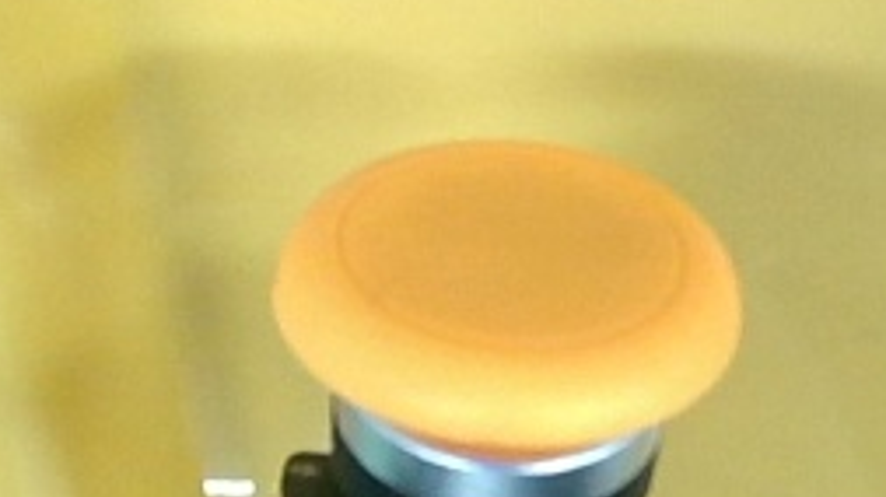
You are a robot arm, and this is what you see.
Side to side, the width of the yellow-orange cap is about 4.1 centimetres.
